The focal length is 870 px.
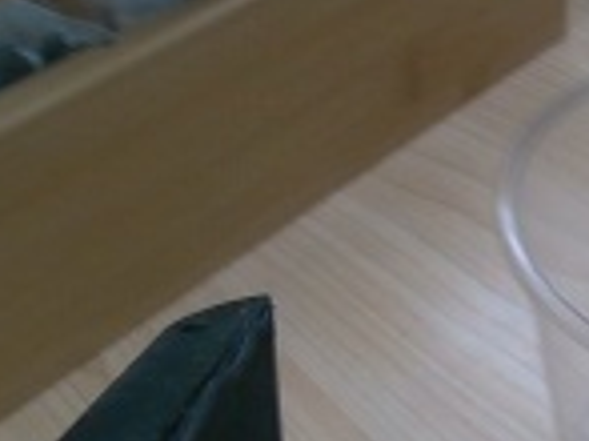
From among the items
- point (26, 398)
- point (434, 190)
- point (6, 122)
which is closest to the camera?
point (6, 122)

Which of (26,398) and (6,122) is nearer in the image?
(6,122)

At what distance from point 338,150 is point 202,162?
0.046 metres

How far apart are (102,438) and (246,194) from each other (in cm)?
18.3

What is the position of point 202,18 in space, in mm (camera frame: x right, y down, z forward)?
(-20, -48, 220)

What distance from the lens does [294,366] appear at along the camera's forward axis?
23.4 cm

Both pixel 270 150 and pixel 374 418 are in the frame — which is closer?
pixel 374 418

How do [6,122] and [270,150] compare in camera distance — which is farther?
[270,150]

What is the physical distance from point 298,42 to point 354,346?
0.082m

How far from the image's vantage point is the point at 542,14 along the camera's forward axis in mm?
292

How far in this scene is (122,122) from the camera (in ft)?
0.723

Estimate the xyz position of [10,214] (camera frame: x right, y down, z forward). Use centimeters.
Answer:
(-6.2, -0.1, 21.6)

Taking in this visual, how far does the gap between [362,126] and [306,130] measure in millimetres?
21

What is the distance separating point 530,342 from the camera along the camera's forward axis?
8.74 inches

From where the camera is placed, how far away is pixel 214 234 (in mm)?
255

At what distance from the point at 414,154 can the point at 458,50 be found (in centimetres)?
3.6

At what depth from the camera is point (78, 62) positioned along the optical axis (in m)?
0.216

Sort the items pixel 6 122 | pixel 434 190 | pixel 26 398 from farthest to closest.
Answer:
pixel 434 190, pixel 26 398, pixel 6 122

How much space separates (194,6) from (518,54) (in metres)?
0.123

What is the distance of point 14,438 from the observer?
0.239 metres

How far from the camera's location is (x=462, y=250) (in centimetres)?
24.9

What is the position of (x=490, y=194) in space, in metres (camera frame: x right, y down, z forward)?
(0.060, -0.008, 0.262)

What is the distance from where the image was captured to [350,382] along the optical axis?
8.93 inches
